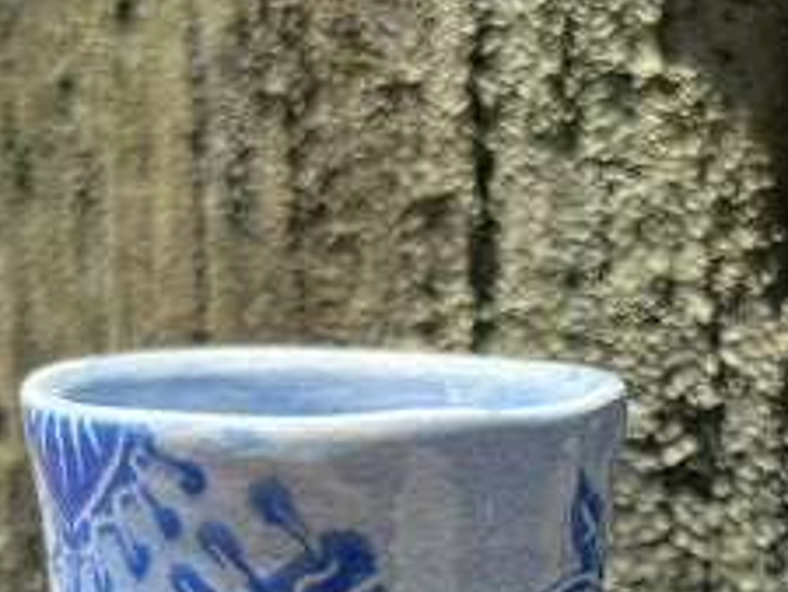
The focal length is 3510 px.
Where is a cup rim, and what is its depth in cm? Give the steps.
Pixel: (316, 366)
Edge pixels: (22, 387), (625, 394)
Size in the image = √((625 − 22)² + (394 − 387)²) = 603 px
Actual size ≈ 7.2 cm
Distance = focal length × actual size / size in the image = 3510 × 7.2 / 603 = 41.9 cm
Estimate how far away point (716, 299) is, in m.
0.443
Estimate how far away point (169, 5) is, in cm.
47.2
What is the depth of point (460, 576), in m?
0.386
